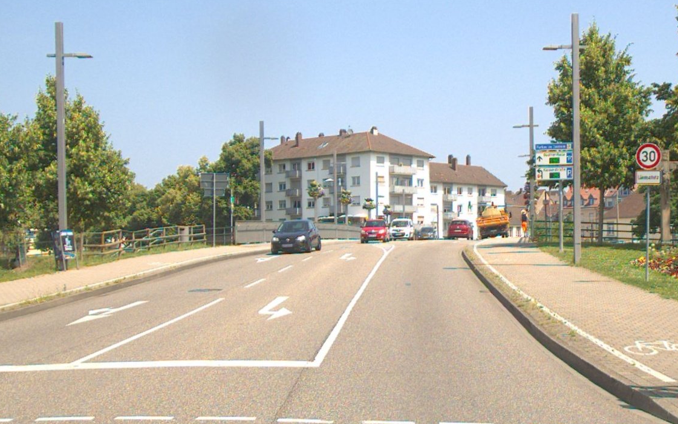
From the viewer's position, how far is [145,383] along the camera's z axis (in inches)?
425

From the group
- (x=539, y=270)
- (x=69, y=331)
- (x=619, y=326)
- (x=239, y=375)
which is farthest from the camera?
(x=539, y=270)

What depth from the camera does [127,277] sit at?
29105 mm

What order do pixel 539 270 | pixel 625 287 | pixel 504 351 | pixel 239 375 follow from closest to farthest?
pixel 239 375, pixel 504 351, pixel 625 287, pixel 539 270

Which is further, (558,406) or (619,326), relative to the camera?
(619,326)

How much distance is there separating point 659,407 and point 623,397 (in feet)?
3.15

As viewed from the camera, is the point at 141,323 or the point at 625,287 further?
the point at 625,287

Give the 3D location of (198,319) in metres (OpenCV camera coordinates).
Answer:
(-2.52, 1.84, 17.67)

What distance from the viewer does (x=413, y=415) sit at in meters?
8.90

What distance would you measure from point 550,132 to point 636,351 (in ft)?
105

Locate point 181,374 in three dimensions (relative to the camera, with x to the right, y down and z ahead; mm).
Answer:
(-1811, 1790, 11379)

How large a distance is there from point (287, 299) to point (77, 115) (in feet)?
66.7

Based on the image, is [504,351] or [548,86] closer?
[504,351]

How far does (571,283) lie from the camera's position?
23376 mm

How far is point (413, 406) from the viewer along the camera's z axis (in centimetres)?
928

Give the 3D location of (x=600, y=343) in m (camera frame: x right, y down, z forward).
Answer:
(3.56, 1.70, 13.07)

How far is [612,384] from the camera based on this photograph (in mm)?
10412

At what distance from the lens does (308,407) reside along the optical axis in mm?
9202

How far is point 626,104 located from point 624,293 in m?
23.2

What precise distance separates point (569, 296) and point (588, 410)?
11.7 metres

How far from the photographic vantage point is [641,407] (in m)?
9.37

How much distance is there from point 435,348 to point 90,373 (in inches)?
184

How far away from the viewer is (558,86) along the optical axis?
139 ft
